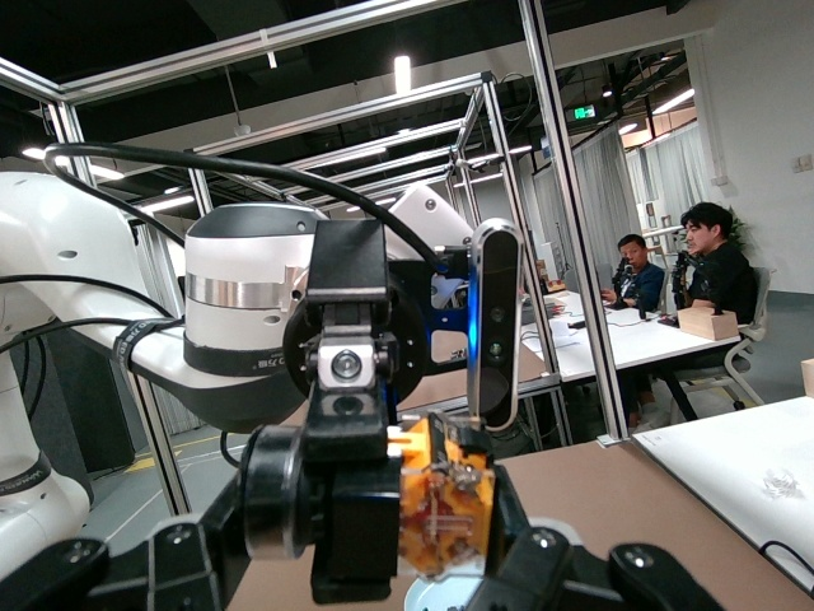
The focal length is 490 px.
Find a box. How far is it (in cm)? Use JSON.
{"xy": [696, 321], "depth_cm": 203.7}
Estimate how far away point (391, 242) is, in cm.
24.6
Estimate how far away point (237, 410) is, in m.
0.319
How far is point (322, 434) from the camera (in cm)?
12.4
